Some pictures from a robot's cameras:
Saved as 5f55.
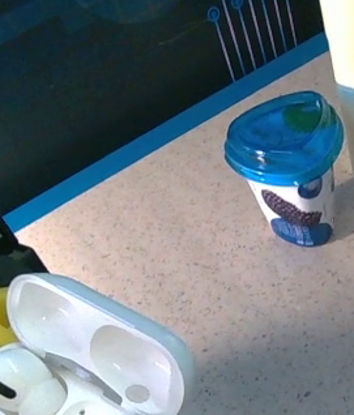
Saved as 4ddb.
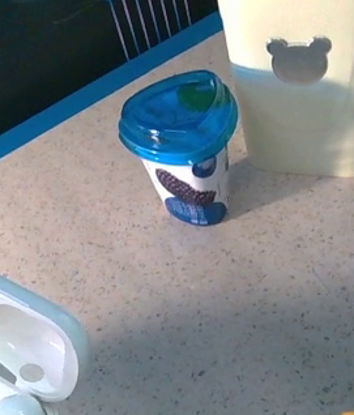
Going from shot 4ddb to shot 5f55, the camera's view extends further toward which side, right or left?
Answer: left
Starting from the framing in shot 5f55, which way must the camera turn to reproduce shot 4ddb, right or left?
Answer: right
